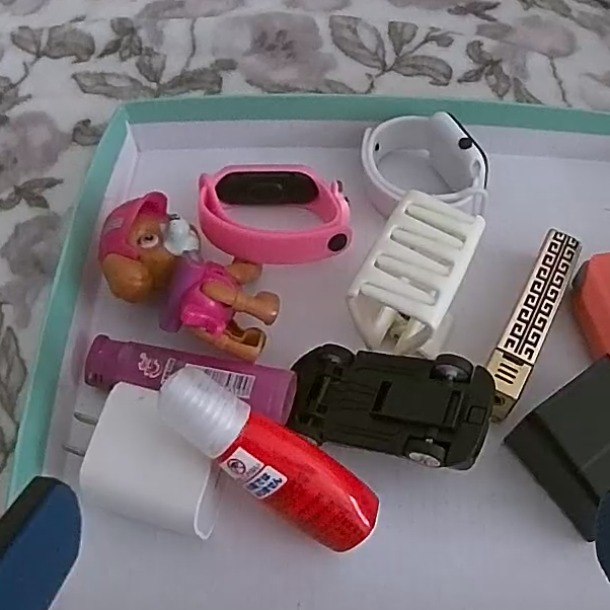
Someone wants to drag the white comb clip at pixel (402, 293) to the red bottle. Do they drag it right or left in the picture? Left.
The gripper's maximum opening is 4.9cm. Is the red bottle too wide to go between the fingers? No.
The red bottle is fixed in place; which horizontal direction should the black toy car be shifted to reach it? Left.
Assuming the white comb clip stays put, should the black toy car be carried down or up in the picture to reach it? Up.
Quick check: is the black toy car narrow enough for fingers that open to 5cm? Yes.
